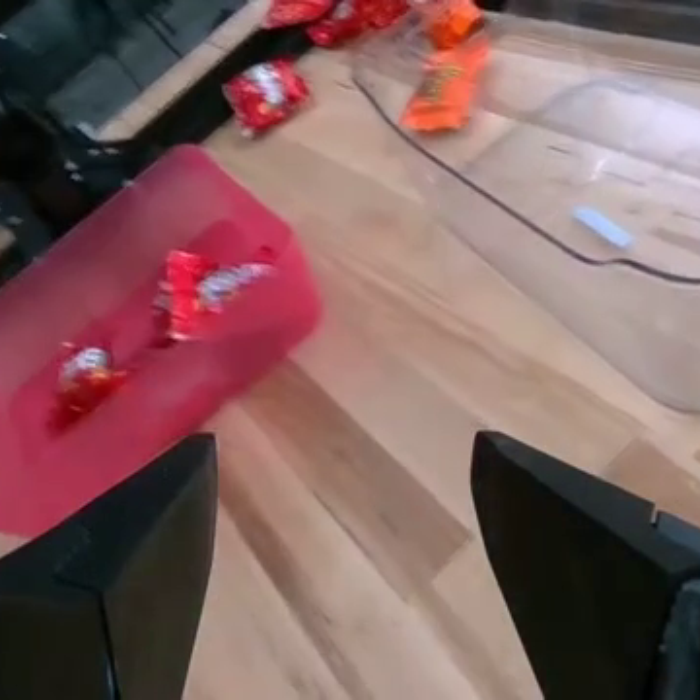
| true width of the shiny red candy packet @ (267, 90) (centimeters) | 6.6 |
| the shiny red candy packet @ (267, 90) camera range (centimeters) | 56.3 |
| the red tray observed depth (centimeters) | 34.9 |
